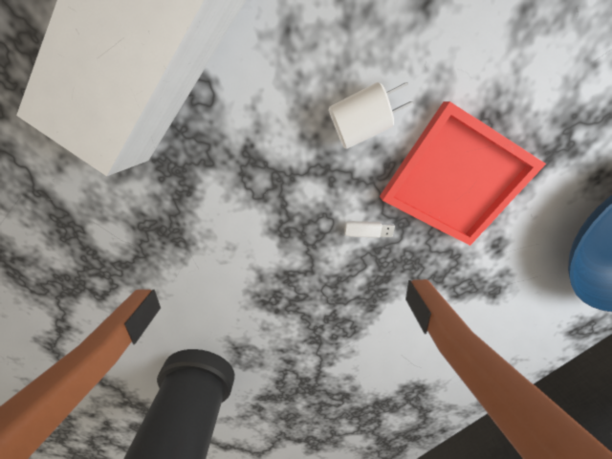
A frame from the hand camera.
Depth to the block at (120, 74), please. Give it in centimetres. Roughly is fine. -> Approximately 14 cm.
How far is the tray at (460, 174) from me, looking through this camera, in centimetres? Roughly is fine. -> Approximately 21 cm.
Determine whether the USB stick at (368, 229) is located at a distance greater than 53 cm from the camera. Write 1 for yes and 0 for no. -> 0
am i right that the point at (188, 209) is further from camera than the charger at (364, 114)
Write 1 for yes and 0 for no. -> 1
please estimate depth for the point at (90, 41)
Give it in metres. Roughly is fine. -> Approximately 0.13 m.
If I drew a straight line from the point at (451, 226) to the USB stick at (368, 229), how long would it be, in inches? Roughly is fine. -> Approximately 3 in.
